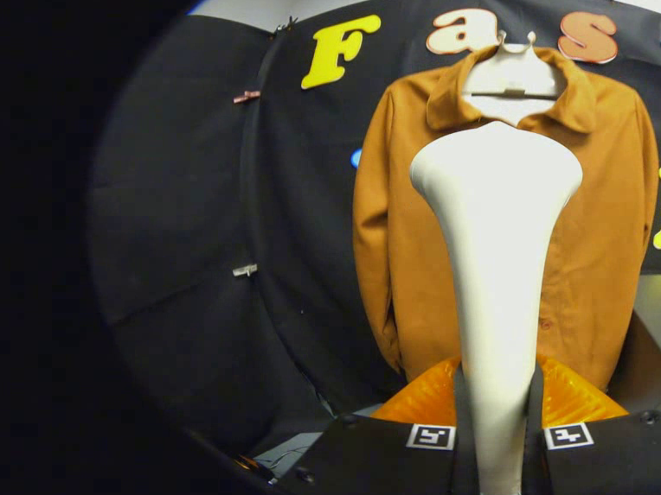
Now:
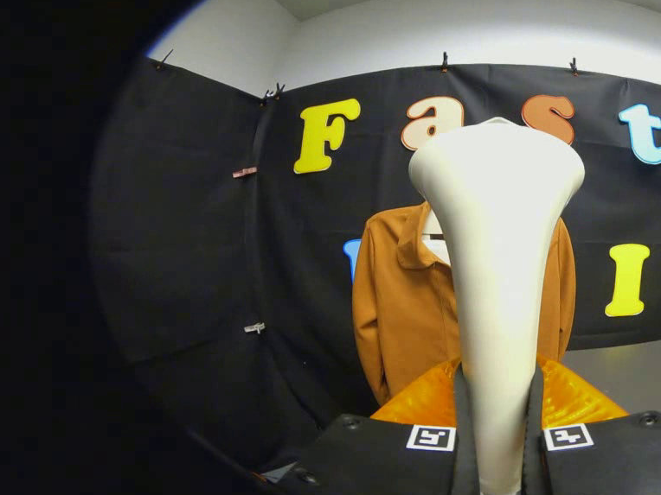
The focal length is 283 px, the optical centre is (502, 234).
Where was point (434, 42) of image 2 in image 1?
out of view
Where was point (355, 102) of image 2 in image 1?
[375, 17]
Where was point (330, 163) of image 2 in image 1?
[342, 73]
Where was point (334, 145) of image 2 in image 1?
[349, 56]
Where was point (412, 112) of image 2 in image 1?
[439, 22]
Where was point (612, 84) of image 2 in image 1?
[651, 16]
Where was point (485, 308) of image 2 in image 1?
moved
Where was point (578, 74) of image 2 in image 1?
[615, 3]
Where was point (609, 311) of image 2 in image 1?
[658, 242]
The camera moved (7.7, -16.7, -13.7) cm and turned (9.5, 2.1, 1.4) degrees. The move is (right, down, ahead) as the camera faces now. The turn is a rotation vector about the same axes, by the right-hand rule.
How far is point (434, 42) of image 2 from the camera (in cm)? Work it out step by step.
Match in image 1: out of view, so can't triangulate
Estimated depth ≈ 92.6 cm
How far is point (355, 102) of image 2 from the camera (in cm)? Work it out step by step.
Match in image 1: (375, 17)
Lens distortion: too large to triangulate
Estimated depth ≈ 88.0 cm
